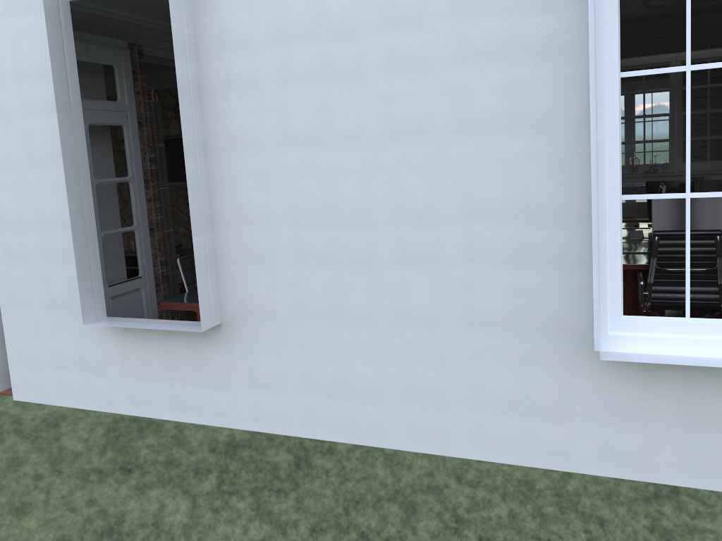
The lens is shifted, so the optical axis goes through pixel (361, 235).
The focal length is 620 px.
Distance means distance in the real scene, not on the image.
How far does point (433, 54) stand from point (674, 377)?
1961 millimetres

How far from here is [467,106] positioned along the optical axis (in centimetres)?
315

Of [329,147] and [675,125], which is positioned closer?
[329,147]

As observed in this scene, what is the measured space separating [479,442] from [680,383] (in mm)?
1053

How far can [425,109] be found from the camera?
3236 millimetres

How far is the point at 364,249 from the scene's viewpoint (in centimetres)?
348

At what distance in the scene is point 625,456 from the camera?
122 inches

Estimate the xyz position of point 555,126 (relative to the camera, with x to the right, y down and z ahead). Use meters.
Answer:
(0.94, -0.53, 3.00)

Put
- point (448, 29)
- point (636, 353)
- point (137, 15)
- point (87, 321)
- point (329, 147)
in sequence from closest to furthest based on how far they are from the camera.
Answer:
point (636, 353)
point (448, 29)
point (329, 147)
point (87, 321)
point (137, 15)

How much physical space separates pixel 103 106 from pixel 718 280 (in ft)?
16.0

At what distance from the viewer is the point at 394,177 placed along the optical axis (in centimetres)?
335

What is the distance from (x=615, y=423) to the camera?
310 centimetres

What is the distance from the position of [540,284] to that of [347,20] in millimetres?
1710

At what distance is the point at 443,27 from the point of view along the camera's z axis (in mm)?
3142

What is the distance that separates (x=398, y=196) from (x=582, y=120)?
995 millimetres

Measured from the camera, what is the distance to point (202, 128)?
12.4 ft

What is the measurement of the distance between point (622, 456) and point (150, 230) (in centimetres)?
427

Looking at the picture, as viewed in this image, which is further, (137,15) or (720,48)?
(720,48)

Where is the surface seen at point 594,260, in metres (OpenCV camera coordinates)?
(1.08, 0.11, 2.90)

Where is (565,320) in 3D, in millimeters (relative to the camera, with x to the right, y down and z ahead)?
(1023, 426, 3118)

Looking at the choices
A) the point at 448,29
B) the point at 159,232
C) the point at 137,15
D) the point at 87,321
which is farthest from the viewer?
the point at 159,232

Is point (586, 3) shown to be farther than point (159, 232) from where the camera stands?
No

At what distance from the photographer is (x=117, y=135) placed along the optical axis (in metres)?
9.25
